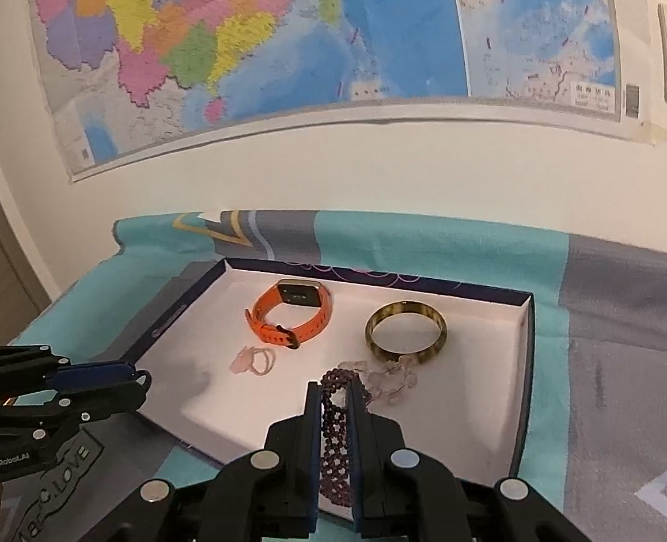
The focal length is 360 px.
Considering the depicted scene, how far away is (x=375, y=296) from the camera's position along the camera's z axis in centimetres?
29.6

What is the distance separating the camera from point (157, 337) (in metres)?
0.289

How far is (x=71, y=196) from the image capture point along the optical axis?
656mm

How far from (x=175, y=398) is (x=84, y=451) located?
10.1 centimetres

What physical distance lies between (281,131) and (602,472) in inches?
15.95

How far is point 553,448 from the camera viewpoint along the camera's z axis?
16.1 cm

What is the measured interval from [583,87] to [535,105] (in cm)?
4.8

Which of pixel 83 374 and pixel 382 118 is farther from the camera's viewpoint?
pixel 382 118

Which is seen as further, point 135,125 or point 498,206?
point 135,125

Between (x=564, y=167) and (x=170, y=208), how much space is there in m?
0.519

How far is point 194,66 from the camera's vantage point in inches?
13.60

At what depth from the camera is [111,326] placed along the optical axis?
13.96 inches

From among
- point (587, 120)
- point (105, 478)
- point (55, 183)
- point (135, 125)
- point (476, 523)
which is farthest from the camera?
point (55, 183)

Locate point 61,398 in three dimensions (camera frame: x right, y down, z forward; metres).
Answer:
(-0.143, 0.063, 0.134)

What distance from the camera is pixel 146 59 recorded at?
1.192 ft

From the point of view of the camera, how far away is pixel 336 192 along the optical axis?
367 mm

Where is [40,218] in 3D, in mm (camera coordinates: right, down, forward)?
(-955, -201, 854)
